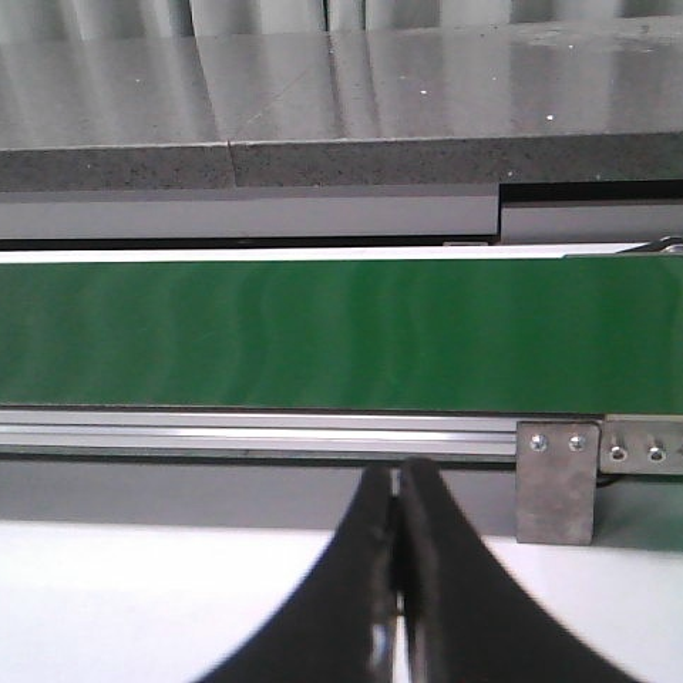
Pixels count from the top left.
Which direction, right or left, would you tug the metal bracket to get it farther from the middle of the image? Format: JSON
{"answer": "right"}
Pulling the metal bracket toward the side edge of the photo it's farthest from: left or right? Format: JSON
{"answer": "left"}
